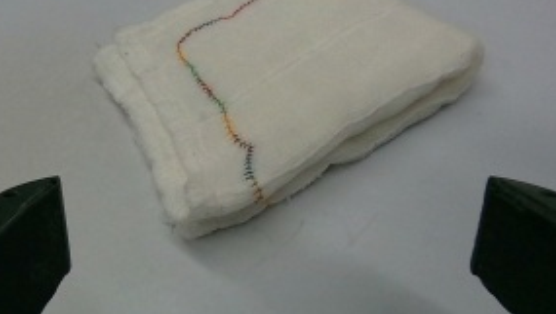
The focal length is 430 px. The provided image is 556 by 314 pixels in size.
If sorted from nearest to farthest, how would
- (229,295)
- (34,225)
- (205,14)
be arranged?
(34,225), (229,295), (205,14)

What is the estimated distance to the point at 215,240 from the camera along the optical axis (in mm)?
155

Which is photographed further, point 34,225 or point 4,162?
point 4,162

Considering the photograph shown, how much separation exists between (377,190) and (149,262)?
0.088 meters

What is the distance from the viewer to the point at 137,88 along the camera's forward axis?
0.199 m

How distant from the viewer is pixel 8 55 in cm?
26.4

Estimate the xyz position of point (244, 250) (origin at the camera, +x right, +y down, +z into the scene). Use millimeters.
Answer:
(-12, 34, 151)

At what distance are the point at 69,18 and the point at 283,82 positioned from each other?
0.623 ft

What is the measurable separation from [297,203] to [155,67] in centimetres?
10.2

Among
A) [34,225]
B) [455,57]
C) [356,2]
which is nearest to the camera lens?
[34,225]

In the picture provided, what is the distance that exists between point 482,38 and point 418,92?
59mm

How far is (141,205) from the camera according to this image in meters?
0.171

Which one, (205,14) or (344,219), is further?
(205,14)

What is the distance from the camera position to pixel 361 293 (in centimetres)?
13.6

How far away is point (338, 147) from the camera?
0.160 meters

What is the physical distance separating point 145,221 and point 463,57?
0.450 ft

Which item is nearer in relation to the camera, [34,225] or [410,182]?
[34,225]

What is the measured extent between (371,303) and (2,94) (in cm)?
23.5

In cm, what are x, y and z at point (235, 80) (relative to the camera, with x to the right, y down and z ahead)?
(-1.9, -3.3, 18.4)

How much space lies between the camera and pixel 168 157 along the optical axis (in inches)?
6.62

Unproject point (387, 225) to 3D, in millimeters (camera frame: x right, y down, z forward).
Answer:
(37, 23, 150)

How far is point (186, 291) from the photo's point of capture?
145mm

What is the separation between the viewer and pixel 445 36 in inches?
6.90
